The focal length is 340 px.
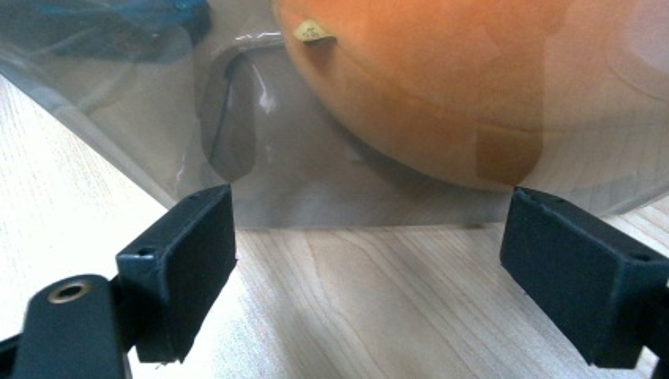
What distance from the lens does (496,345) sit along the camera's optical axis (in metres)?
0.110

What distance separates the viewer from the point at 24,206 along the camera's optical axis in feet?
0.478

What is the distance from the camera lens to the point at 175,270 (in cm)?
6.2

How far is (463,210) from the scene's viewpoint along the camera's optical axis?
12.4 cm

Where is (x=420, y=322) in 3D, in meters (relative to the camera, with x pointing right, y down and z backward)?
(0.029, 0.045, -0.115)

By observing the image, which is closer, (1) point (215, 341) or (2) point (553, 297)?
(2) point (553, 297)

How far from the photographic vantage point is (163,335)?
0.199 feet

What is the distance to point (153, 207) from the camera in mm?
143

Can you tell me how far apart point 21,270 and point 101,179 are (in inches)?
1.76

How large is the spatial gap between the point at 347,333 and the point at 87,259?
0.104 meters

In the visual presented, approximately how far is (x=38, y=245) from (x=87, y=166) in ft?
0.128

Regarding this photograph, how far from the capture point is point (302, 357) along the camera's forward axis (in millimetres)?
110

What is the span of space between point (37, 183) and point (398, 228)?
16.0cm

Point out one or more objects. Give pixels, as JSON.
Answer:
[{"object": "orange plush", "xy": [474, 87]}]

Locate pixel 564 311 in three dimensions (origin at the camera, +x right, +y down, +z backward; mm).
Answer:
(48, 25, -71)

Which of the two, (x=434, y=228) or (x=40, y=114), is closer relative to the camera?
(x=434, y=228)

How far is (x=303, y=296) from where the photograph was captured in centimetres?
12.1

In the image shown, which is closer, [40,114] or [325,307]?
[325,307]
